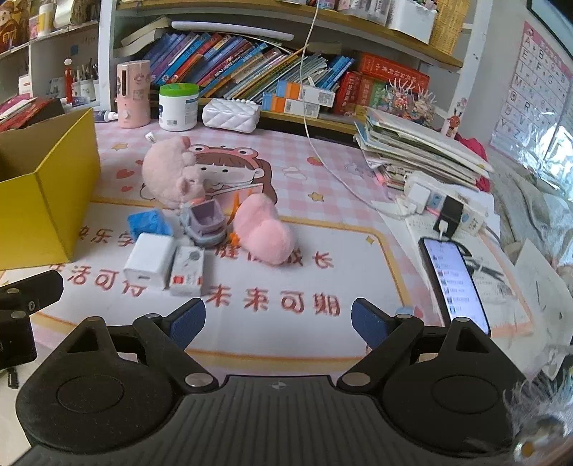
- the point at (207, 86)/the point at (223, 338) closer to camera: The point at (223, 338)
- the point at (383, 325)/the white charger block seen at (150, 259) closer to camera: The point at (383, 325)
- the point at (255, 71)/the point at (245, 29) closer to camera: The point at (245, 29)
